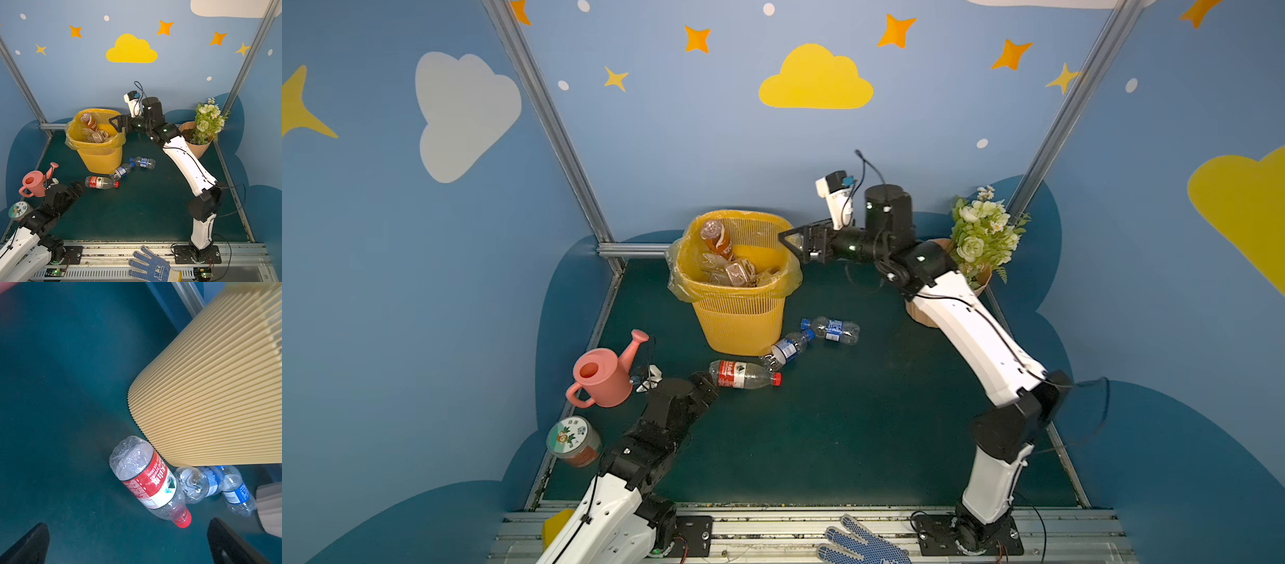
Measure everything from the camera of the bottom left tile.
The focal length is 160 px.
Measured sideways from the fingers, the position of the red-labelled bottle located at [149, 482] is 3cm to the right.
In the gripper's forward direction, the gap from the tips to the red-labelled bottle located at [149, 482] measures 9cm.
